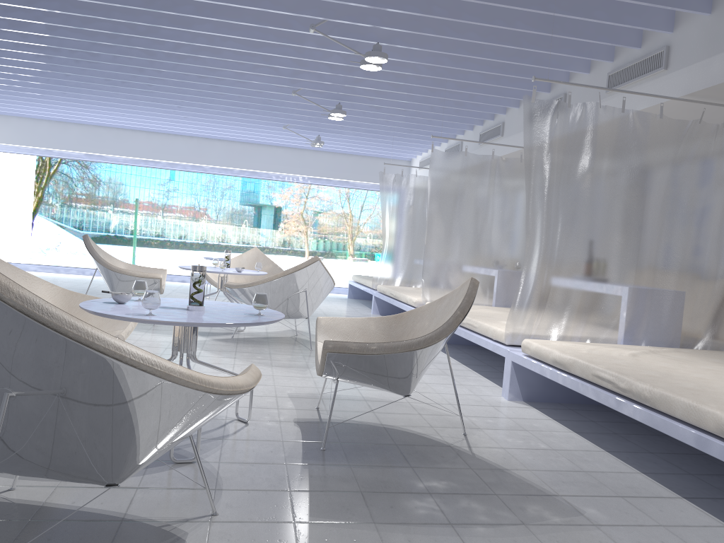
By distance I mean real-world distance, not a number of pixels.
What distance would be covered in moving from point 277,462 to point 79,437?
108 centimetres

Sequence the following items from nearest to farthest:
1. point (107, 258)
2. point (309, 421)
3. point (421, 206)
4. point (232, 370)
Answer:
1. point (309, 421)
2. point (232, 370)
3. point (107, 258)
4. point (421, 206)

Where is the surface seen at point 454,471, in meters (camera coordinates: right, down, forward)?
(0.37, 0.79, 2.49)

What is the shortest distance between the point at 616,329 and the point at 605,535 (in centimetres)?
217

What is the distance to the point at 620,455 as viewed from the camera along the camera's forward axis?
2896 millimetres

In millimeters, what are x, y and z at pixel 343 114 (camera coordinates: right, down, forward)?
(-193, -1676, 6709)

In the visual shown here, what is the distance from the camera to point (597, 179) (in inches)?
153

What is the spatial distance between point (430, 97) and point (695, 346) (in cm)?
382

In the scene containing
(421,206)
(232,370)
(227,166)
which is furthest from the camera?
(227,166)

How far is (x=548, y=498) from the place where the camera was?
229cm

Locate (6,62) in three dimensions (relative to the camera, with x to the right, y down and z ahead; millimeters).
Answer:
(-3779, -2222, 6668)

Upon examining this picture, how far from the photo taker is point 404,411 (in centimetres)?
336

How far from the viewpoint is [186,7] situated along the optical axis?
4626 millimetres

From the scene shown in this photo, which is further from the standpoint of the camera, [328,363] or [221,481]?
[328,363]

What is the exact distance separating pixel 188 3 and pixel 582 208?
3173 mm

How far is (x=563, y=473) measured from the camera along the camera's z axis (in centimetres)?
258

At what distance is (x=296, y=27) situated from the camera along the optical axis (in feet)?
15.6

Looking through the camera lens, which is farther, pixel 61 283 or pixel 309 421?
pixel 61 283

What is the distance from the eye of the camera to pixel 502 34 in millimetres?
4688

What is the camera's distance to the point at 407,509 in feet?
6.84

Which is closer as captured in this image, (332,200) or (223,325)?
(223,325)

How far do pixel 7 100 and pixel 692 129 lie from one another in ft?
28.9

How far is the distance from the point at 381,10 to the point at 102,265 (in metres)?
3.15
